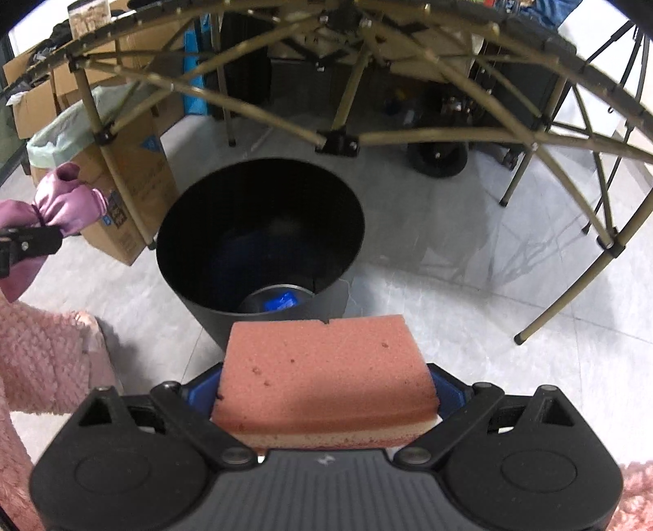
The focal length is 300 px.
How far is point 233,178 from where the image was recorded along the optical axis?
1.141 feet

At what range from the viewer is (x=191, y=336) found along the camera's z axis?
0.514 metres

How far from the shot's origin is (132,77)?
0.246 meters

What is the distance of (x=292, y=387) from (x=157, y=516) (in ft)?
0.275

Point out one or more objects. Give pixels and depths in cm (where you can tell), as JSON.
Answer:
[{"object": "purple cloth", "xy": [67, 204]}, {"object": "pink sponge block", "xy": [322, 367], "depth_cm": 12.6}, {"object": "blue packet", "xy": [280, 301]}, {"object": "fuzzy pink sleeve", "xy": [44, 360]}]

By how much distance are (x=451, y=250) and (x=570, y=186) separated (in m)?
0.400

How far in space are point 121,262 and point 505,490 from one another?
76.2 centimetres

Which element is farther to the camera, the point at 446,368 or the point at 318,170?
the point at 446,368

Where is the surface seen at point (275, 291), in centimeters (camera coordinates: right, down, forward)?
(-9.6, -0.7, 54.8)

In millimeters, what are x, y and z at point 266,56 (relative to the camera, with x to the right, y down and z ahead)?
(-165, -641, 618)

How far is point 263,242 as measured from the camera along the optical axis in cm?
45.1

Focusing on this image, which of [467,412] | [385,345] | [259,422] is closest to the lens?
[467,412]

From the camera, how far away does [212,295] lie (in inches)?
16.90

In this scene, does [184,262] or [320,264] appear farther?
[320,264]

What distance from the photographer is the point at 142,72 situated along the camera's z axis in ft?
0.798

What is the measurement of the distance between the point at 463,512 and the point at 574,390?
2.282 feet

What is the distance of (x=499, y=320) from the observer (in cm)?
55.4

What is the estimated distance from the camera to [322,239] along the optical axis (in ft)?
1.356
